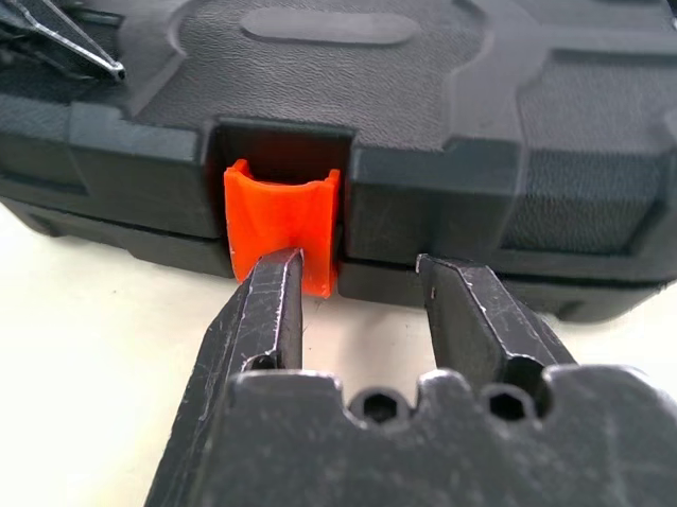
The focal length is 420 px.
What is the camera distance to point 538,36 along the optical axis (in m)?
0.12

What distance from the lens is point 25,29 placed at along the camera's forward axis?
109mm

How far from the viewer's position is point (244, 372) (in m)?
0.06

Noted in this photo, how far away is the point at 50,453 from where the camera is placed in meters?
0.11

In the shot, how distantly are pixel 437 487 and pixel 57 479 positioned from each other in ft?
0.36

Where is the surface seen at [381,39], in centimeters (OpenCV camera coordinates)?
(1.3, -6.2, 12.1)

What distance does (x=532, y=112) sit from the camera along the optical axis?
101 mm

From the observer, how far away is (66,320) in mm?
136

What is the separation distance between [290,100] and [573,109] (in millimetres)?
70

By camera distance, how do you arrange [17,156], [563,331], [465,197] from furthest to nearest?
[563,331], [17,156], [465,197]

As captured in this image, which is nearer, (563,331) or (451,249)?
(451,249)

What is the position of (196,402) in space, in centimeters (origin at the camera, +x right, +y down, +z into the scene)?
(-2.1, 2.2, 6.1)

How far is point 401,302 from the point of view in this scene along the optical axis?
0.444ft

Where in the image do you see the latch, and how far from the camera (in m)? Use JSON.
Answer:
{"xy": [277, 215], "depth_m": 0.101}

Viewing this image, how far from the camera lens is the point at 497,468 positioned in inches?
1.84

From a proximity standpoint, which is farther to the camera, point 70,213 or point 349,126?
point 70,213

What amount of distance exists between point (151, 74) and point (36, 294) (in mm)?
87
